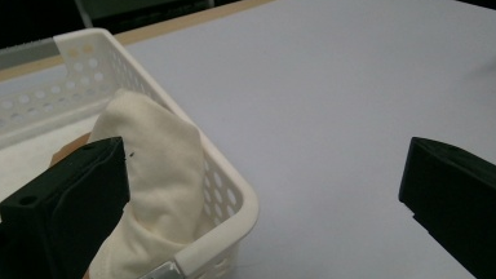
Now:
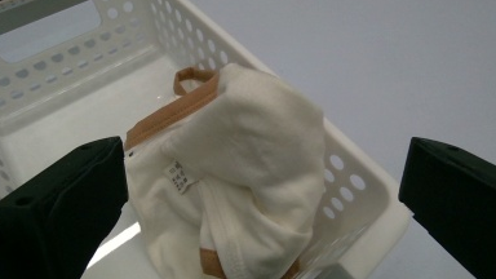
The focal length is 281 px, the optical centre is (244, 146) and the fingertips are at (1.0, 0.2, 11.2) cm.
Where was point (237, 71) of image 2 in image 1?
[120, 93]
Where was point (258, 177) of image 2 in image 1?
[130, 181]
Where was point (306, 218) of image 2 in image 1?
[175, 226]
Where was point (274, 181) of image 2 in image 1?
[143, 186]
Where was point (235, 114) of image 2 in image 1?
[114, 126]
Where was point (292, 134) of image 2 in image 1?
[156, 142]
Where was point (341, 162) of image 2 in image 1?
[220, 179]
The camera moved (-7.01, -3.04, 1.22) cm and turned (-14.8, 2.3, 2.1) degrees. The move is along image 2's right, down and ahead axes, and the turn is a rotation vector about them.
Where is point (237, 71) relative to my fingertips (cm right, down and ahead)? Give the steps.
Same point in image 1: (120, 93)
Lens distortion: small
With the camera's turn undone = (120, 93) rotated by (14.8, -2.3, -2.1) degrees = (91, 16)
Parallax in x = 91 - 237 = -146 px
Pixels from centre = 91 - 244 = -153 px
Depth = (focal length * move right - pixels from centre * move ahead) / parallax = (281 * (-7.01) - (-153) * 1.22) / (-146) = (-1969.81 - (-186.66)) / (-146) = -1783.15 / (-146) = 12.2 cm
Right of the camera = (x - centre x) * depth / focal length = (237 - 244) * 12.2 / 281 = -0.3 cm
Down from the camera = (y - centre y) * depth / focal length = (71 - 146) * 12.2 / 281 = -3.3 cm
Offset = (right, down, depth) - fingertips = (-0.3, -3.3, 12.2) - (1.0, 0.2, 11.2) = (-1.3, -3.5, 1.0) cm
If I closed now, would that point be between the fingertips? no
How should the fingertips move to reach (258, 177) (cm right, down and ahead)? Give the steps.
Same point in image 1: (130, 181)
Lens distortion: small
With the camera's turn undone = (130, 181) rotated by (14.8, -2.3, -2.1) degrees = (117, 112)
Parallax in x = 117 - 258 = -141 px
Pixels from centre = 117 - 244 = -127 px
Depth = (focal length * move right - pixels from centre * move ahead) / parallax = (281 * (-7.01) - (-127) * 1.22) / (-141) = (-1969.81 - (-154.94)) / (-141) = -1814.87 / (-141) = 12.9 cm
Right of the camera = (x - centre x) * depth / focal length = (258 - 244) * 12.9 / 281 = 0.6 cm
Down from the camera = (y - centre y) * depth / focal length = (177 - 146) * 12.9 / 281 = 1.4 cm
Offset = (right, down, depth) - fingertips = (0.6, 1.4, 12.9) - (1.0, 0.2, 11.2) = (-0.4, 1.2, 1.7) cm
If I closed now, would that point be between the fingertips? maybe
